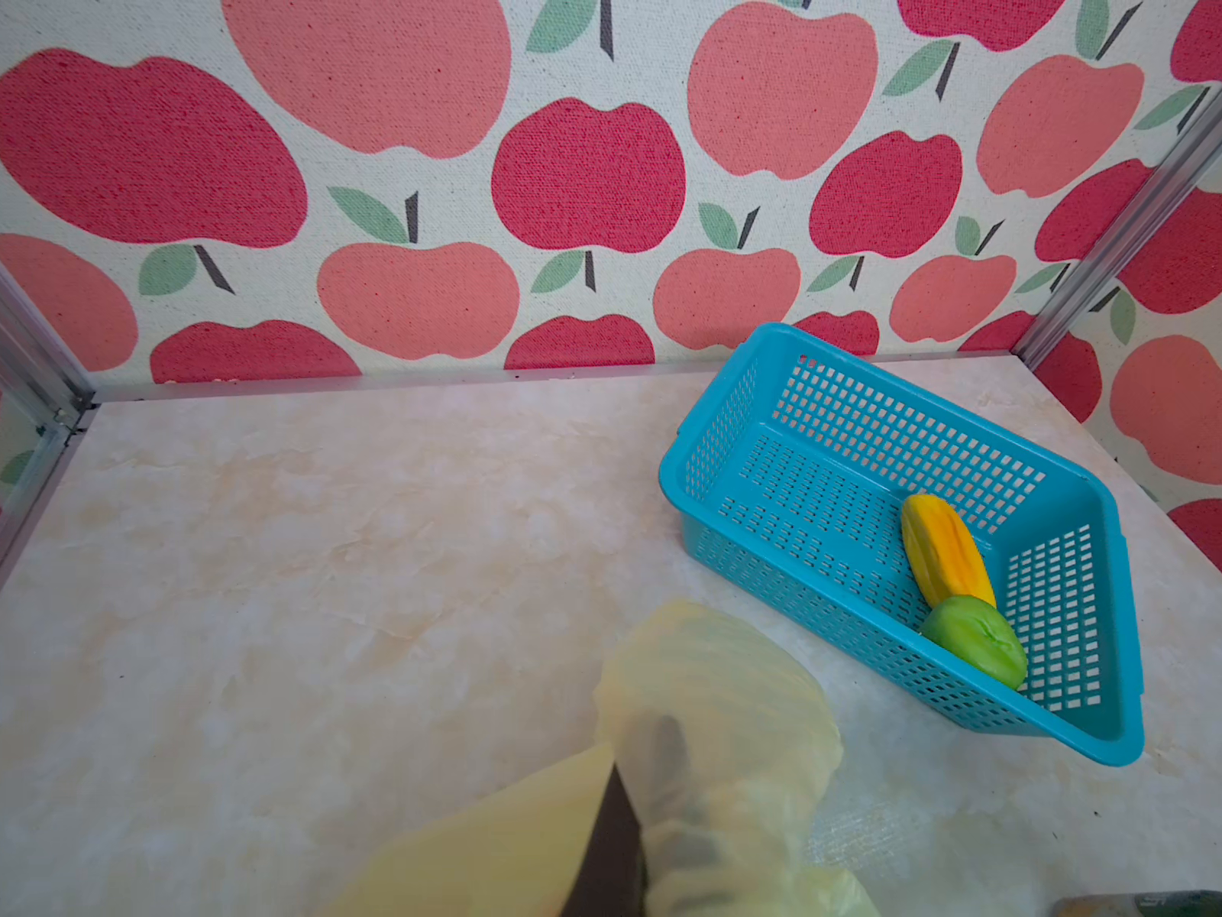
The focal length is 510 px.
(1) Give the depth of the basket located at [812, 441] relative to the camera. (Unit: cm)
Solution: 57.8
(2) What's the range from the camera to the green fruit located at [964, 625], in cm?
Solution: 39.9
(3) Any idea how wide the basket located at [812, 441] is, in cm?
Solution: 24.9
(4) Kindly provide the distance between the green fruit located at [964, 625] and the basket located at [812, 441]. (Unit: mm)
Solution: 234
